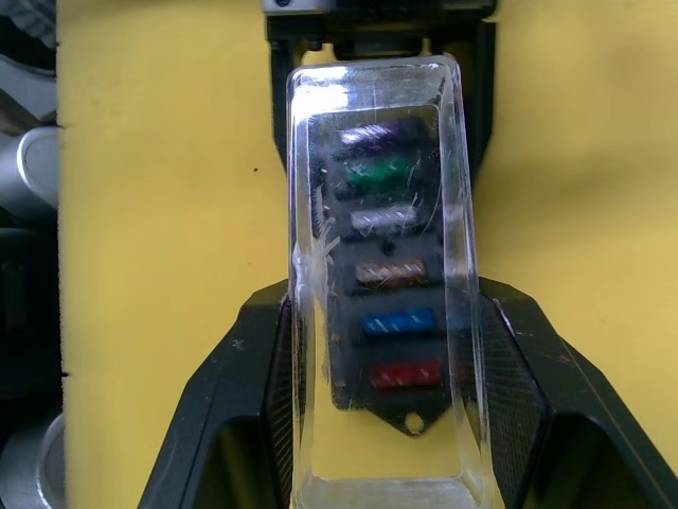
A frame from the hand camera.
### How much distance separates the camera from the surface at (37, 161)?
32.5 centimetres

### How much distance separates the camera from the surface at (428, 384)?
9.0 centimetres

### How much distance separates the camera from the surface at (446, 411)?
9.1 centimetres

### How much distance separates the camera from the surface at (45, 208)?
32.2 centimetres

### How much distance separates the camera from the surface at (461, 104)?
9.9 centimetres

